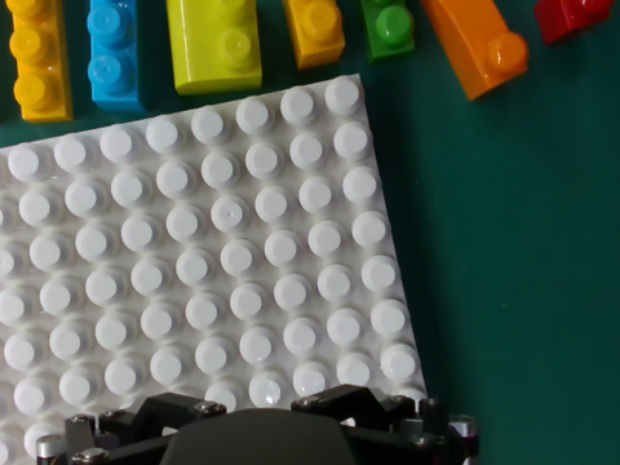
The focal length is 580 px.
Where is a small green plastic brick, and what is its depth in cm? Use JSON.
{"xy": [390, 27], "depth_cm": 41.1}
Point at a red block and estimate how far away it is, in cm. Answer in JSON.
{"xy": [576, 21], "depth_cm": 40.9}
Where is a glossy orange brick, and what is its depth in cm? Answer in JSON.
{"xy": [487, 52], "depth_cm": 40.3}
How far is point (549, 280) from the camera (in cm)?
45.3
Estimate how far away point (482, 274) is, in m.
0.452
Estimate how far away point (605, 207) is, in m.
0.453
